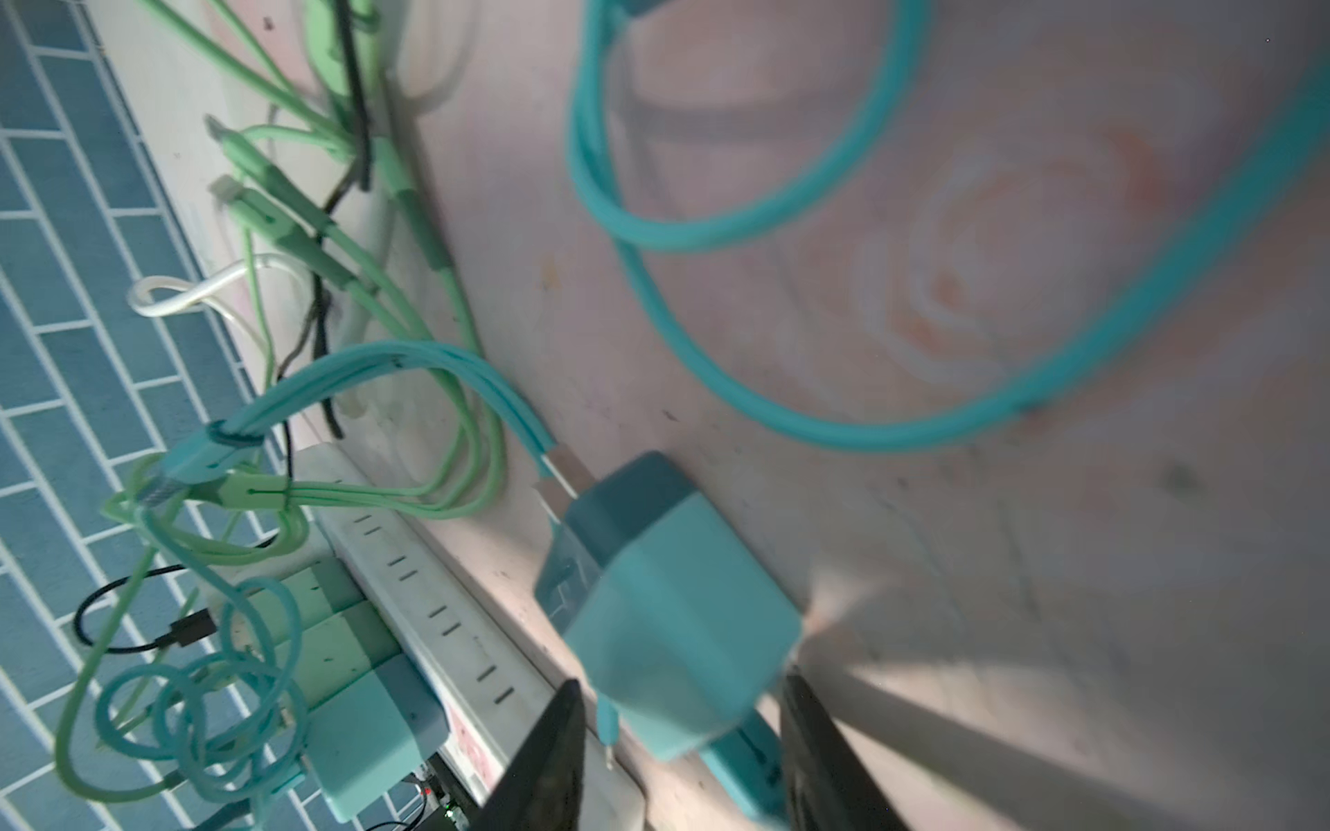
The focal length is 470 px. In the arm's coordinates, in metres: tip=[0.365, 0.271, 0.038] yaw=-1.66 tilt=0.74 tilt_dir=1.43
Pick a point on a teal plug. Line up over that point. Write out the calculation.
Teal plug: pixel (669, 625)
Going straight down, the gripper lands at: (671, 702)
Offset right in the image ≈ 0.003 m
Offset up in the image ≈ 0.023 m
Image right, in the arm's axes = (cos(yaw), sin(yaw)) = (cos(-1.66), sin(-1.66)) = (-0.089, -0.996)
Image up, in the arm's axes = (-sin(yaw), cos(yaw)) = (0.996, -0.089)
Move = offset right × image right + offset up × image up = 0.003 × (-0.089, -0.996) + 0.023 × (0.996, -0.089) = (0.023, -0.005) m
New position = tip + move = (0.365, 0.271) + (0.023, -0.005) = (0.388, 0.266) m
Distance to move = √(0.023² + (-0.005)²) = 0.024 m
Lined up to begin with (within 0.02 m)? 0.024 ≥ 0.02, so no
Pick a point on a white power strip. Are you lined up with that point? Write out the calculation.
White power strip: pixel (438, 611)
Going straight down, the gripper lands at: (671, 702)
Offset right in the image ≈ -0.144 m
Offset up in the image ≈ -0.073 m (measured in the arm's xy plane; from this camera angle, the point appears above the landing spot)
Image right, in the arm's axes = (cos(yaw), sin(yaw)) = (cos(-1.66), sin(-1.66)) = (-0.089, -0.996)
Image up, in the arm's axes = (-sin(yaw), cos(yaw)) = (0.996, -0.089)
Move = offset right × image right + offset up × image up = -0.144 × (-0.089, -0.996) + (-0.073) × (0.996, -0.089) = (-0.060, 0.150) m
New position = tip + move = (0.365, 0.271) + (-0.060, 0.150) = (0.305, 0.421) m
Distance to move = √((-0.060)² + 0.150²) = 0.162 m
Lined up (within 0.02 m)? 0.162 ≥ 0.02, so no
